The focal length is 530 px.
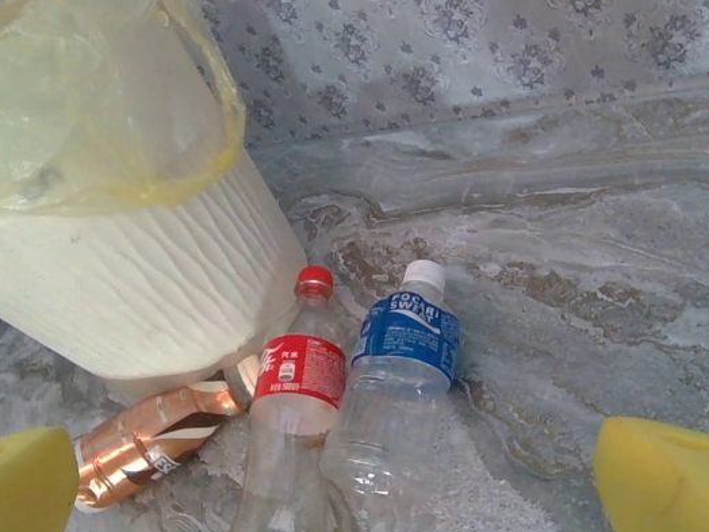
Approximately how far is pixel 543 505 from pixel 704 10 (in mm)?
399

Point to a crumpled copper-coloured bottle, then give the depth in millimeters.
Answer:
[153,443], 381 millimeters

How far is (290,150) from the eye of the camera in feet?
2.21

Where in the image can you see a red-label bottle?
[288,377]

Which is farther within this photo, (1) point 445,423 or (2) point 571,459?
(1) point 445,423

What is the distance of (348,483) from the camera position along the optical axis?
324 mm

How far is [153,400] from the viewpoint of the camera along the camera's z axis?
400 mm

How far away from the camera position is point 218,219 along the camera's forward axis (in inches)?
14.74

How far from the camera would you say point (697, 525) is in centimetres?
7.3

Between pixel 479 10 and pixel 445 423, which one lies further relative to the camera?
pixel 479 10

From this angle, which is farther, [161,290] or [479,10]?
[479,10]

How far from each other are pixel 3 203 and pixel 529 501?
12.83 inches

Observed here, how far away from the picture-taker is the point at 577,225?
40.9 cm

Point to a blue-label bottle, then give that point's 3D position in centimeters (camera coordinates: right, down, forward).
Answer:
[402,341], at (2.9, 4.7, 33.0)

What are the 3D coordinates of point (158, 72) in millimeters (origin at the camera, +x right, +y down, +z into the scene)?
(-113, -112, 296)

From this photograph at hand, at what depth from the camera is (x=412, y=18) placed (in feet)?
1.69

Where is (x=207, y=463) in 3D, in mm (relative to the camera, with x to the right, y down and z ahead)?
(-113, 152, 406)

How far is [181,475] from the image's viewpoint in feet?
1.34

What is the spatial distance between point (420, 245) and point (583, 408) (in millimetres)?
193

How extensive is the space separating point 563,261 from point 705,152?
0.14m
